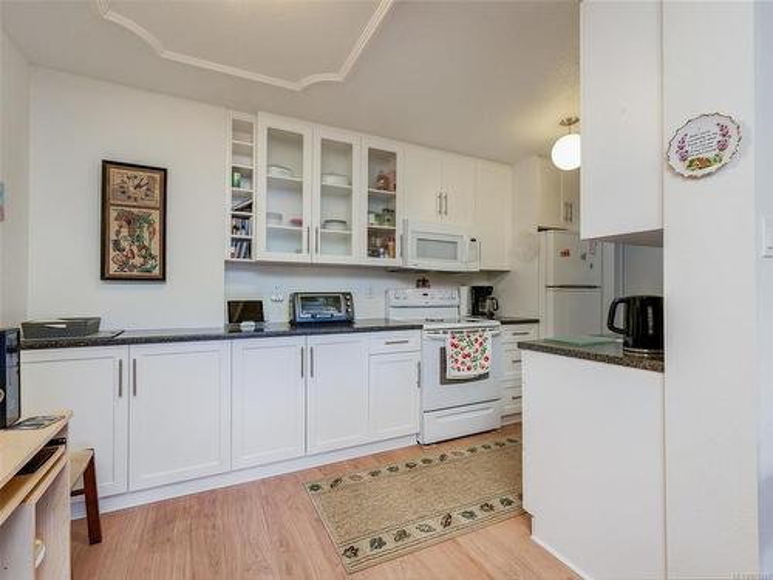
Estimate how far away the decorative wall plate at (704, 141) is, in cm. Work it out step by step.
Opposite edges: (667, 145), (740, 145)
Actual size ≈ 21.9 cm
Size in the image = 740 - 667 = 73 px
Focal length ≈ 360 px
Depth = focal length * actual size / size in the image = 360 * 21.9 / 73 = 108.0 cm
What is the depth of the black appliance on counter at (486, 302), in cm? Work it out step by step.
Opposite edges: (488, 285), (488, 318)
Actual size ≈ 32.8 cm
Size in the image = 318 - 285 = 33 px
Depth = focal length * actual size / size in the image = 360 * 32.8 / 33 = 357.8 cm
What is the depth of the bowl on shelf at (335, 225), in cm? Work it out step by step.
Opposite edges: (321, 225), (349, 227)
Actual size ≈ 22.8 cm
Size in the image = sqrt((349 - 321)^2 + (227 - 225)^2) = 28 px
Depth = focal length * actual size / size in the image = 360 * 22.8 / 28 = 293.1 cm
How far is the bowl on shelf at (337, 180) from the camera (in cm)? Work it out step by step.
Opposite edges: (321, 178), (350, 181)
Actual size ≈ 22.9 cm
Size in the image = sqrt((350 - 321)^2 + (181 - 178)^2) = 29 px
Depth = focal length * actual size / size in the image = 360 * 22.9 / 29 = 284.3 cm
